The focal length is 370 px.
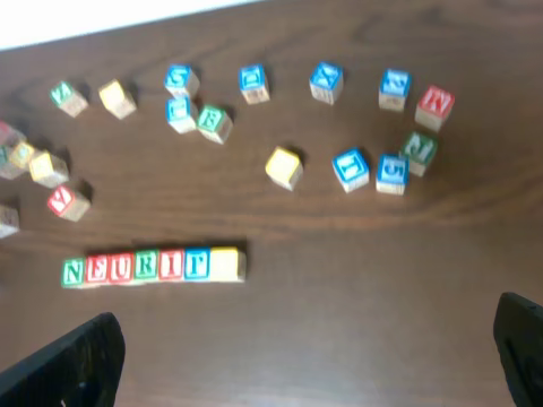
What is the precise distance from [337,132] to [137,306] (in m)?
0.31

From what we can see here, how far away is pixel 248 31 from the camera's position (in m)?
0.52

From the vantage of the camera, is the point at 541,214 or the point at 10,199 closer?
the point at 541,214

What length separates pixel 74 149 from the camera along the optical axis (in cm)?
53.0

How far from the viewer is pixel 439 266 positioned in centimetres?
36.5

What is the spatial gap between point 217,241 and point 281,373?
0.525 feet

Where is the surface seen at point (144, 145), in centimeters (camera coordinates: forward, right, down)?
(50.1, -16.8, -7.8)

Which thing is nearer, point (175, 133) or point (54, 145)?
point (175, 133)

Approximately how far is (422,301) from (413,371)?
0.07m

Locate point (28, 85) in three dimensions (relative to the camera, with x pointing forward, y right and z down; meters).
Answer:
(0.590, -0.374, -0.183)

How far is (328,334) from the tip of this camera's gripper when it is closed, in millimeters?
301

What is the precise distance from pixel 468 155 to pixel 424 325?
19.0 cm

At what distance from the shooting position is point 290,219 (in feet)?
1.38

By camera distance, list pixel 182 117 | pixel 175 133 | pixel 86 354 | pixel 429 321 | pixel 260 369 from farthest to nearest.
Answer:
pixel 175 133 > pixel 182 117 > pixel 260 369 > pixel 429 321 > pixel 86 354

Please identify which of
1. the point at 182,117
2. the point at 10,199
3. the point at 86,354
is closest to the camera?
the point at 86,354

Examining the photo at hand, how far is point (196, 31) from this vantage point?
539 mm

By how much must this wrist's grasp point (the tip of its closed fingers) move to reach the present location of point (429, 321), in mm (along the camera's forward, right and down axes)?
(258, 150, 83)

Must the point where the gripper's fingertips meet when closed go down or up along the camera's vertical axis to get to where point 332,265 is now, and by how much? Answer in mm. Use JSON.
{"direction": "down", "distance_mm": 32}

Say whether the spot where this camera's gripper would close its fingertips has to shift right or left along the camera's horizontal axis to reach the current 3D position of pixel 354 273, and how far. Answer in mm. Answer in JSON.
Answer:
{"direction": "right", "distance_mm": 82}

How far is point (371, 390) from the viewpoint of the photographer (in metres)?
0.35

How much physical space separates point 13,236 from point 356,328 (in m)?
0.46

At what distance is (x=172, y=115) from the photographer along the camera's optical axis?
46.5cm

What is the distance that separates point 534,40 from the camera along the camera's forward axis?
1.345 feet

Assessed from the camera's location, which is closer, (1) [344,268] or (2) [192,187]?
(1) [344,268]

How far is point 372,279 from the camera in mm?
378

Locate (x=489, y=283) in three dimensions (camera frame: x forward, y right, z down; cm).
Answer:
(34.8, 21.6, 7.9)

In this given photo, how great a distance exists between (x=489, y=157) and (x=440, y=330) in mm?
193
